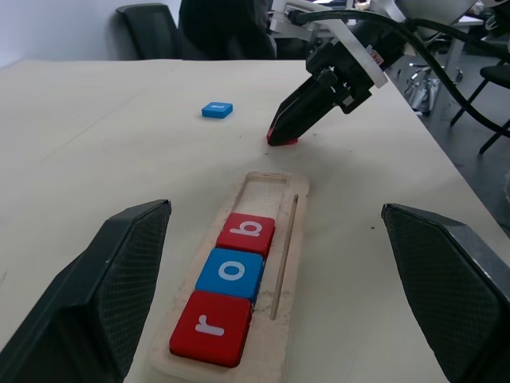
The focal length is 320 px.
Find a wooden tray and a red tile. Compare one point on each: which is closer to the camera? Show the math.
Wooden tray: at (266, 195), depth ≈ 23.4 cm
Red tile: at (211, 329), depth ≈ 13.3 cm
Compare the depths: 13.3 < 23.4
Answer: red tile
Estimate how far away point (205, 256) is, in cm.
17.6
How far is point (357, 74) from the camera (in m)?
0.249
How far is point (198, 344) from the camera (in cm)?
12.7
